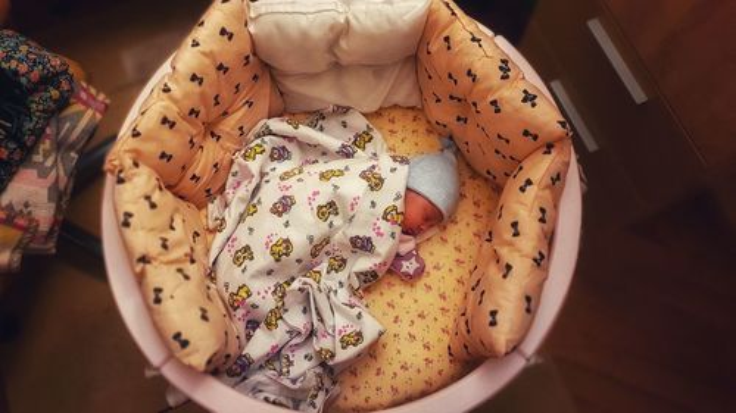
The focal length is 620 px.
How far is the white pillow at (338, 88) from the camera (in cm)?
117.5
